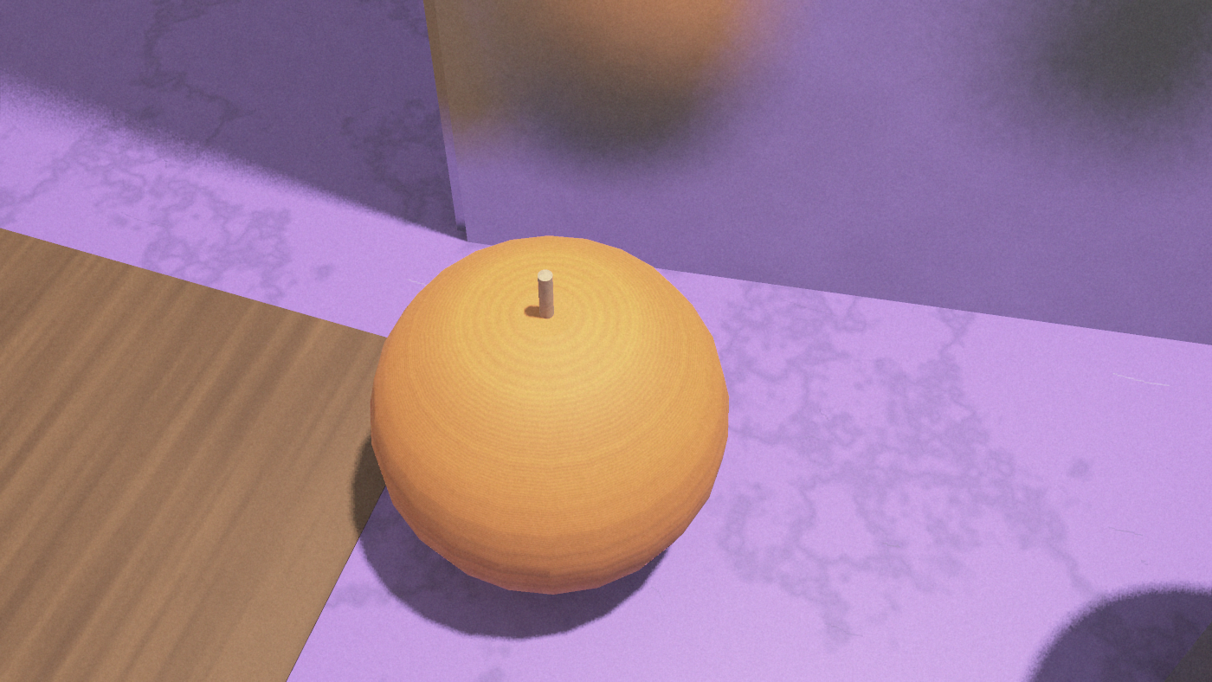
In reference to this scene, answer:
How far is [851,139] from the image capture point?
21.7cm

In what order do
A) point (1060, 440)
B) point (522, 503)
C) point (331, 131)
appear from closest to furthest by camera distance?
1. point (522, 503)
2. point (1060, 440)
3. point (331, 131)

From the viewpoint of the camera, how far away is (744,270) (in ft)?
0.84

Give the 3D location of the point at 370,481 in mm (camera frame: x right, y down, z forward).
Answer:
(-53, 32, 223)

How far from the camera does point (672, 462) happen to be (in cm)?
17.2

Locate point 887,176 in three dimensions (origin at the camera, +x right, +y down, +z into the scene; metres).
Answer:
(0.063, -0.037, 0.224)

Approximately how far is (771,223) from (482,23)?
0.273 ft

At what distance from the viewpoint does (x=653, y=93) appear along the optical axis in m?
0.22

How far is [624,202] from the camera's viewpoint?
0.24 meters

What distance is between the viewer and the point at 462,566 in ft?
0.60

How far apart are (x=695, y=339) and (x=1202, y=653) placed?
103 millimetres

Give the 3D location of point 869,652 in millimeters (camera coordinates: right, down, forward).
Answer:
(54, 64, 204)

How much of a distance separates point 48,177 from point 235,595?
0.469ft

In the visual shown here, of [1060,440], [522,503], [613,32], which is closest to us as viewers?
[522,503]

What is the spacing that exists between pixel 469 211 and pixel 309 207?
0.05m

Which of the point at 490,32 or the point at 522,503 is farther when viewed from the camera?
the point at 490,32

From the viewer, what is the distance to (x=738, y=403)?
0.781 ft

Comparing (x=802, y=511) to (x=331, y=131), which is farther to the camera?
(x=331, y=131)

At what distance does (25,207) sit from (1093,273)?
0.905 feet

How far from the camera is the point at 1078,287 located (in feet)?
0.80

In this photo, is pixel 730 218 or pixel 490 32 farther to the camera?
pixel 730 218

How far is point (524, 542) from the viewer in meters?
0.17

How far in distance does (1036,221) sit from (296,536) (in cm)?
17.9
